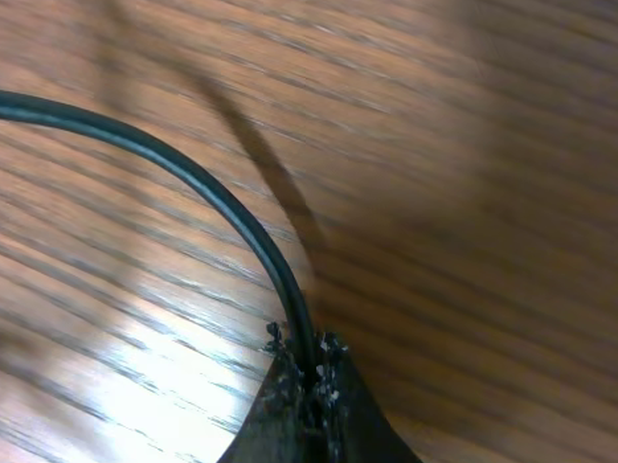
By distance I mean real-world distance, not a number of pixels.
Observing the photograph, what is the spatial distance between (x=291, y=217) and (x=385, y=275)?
25 millimetres

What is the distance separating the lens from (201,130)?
0.10 m

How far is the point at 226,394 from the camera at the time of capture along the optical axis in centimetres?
10.0

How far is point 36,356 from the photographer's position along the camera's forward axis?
4.00 inches

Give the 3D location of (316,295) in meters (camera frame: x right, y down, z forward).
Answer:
(0.002, 0.015, 0.098)

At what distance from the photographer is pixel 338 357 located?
87mm

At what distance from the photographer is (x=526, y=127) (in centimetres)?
9.5

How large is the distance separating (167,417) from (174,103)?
73 millimetres

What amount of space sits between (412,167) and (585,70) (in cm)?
4.3

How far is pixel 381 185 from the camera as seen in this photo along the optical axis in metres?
0.10

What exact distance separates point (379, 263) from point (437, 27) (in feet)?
0.18

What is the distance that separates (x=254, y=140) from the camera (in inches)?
3.85

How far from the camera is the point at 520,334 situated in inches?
3.78

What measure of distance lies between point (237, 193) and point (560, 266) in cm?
7.4

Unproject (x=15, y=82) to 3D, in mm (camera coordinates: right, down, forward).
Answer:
(-70, -36, 100)

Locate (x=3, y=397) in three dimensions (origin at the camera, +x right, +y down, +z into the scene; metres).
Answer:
(-0.074, 0.040, 0.102)

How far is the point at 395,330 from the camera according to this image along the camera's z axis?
9.7 cm
